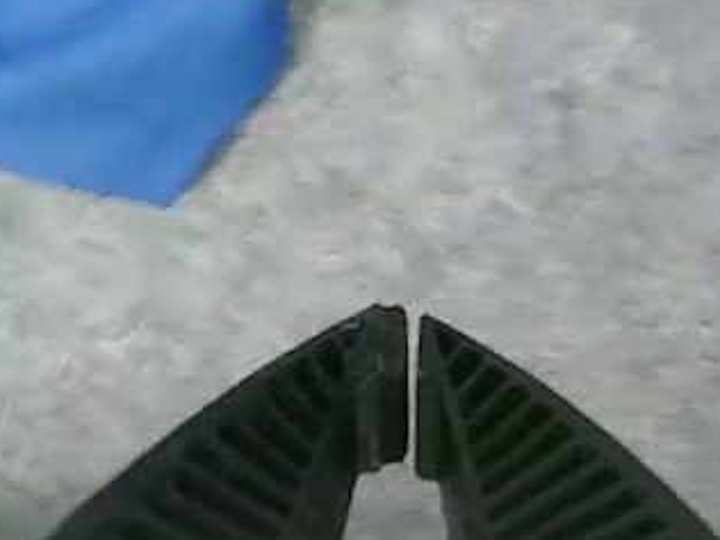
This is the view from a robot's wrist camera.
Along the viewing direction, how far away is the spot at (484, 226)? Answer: That's 23.1 centimeters.
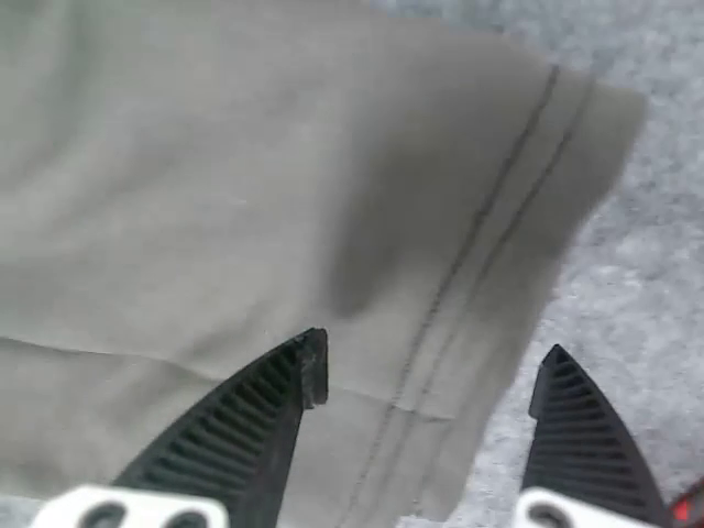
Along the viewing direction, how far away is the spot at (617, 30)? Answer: That's 12.0 centimeters.
